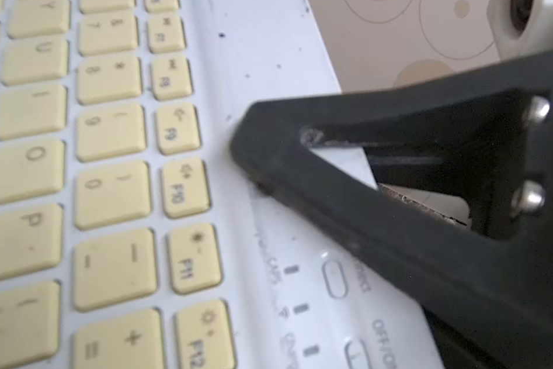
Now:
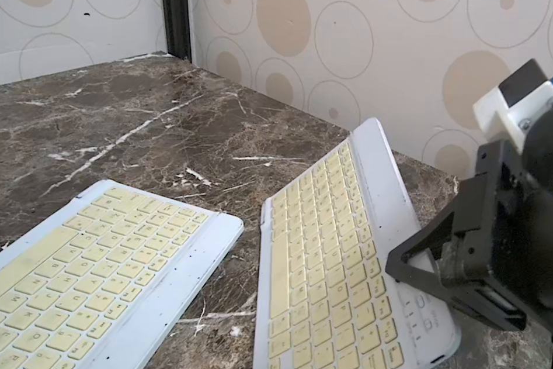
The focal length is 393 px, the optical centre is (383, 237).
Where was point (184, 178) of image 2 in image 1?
hidden
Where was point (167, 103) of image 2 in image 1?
hidden
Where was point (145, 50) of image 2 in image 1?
hidden
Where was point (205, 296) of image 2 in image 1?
out of view
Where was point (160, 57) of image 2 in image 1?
hidden
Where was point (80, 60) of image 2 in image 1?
out of view
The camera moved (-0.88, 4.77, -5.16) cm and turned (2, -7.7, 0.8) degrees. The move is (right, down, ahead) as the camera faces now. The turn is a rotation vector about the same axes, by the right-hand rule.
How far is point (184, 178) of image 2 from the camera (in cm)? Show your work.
Same point in image 1: hidden, so can't triangulate
Depth ~ 43.0 cm
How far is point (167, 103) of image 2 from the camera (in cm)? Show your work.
Same point in image 1: hidden, so can't triangulate
Depth ~ 54.5 cm
